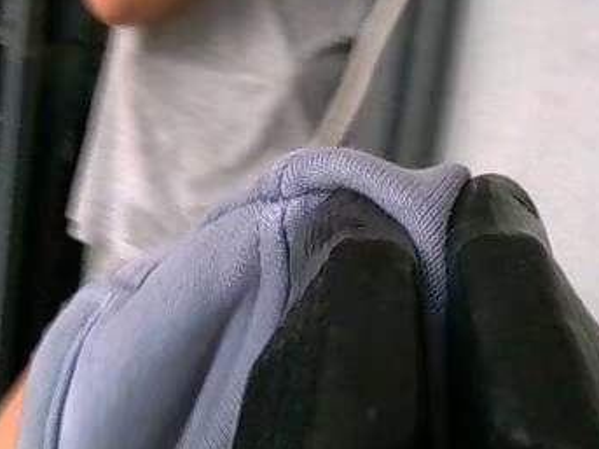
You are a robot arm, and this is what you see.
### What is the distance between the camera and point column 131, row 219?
About 85.4cm from the camera.

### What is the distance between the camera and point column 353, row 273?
About 7.2cm from the camera.

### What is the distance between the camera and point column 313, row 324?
About 6.5cm from the camera.

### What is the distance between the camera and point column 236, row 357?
About 10.3cm from the camera.

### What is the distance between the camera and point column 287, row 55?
About 82.0cm from the camera.

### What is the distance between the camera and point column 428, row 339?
About 7.3cm from the camera.

